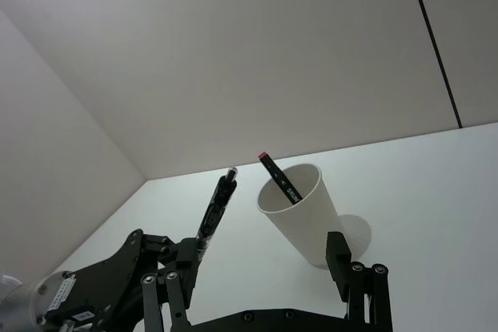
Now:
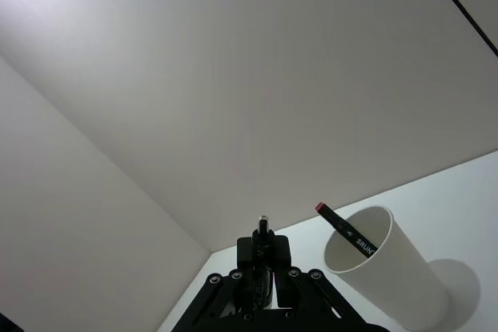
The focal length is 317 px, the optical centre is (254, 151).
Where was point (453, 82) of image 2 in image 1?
[398, 70]
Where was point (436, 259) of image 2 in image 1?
[346, 214]
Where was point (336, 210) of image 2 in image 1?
[275, 161]
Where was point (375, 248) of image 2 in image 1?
[300, 197]
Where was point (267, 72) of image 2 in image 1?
[238, 17]
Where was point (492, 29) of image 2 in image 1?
[439, 32]
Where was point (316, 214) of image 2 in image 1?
[257, 161]
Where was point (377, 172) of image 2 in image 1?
[317, 134]
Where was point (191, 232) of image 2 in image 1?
[130, 157]
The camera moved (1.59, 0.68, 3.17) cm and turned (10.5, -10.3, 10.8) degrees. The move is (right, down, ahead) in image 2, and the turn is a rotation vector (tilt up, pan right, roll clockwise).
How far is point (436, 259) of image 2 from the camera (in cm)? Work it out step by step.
In image 1: (346, 214)
Lens distortion: small
Without the rotation = (346, 214) rotated by (-10.5, 10.3, -10.8) degrees = (437, 258)
Disparity in x = 437 - 436 = 1 px, too small to triangulate
Depth by eye ≈ 38.3 cm
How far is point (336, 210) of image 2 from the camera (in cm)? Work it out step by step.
In image 1: (275, 161)
Lens distortion: small
Without the rotation = (275, 161) rotated by (-10.5, 10.3, -10.8) degrees = (342, 211)
Disparity in x = 342 - 336 = 6 px, too small to triangulate
Depth by eye ≈ 65.8 cm
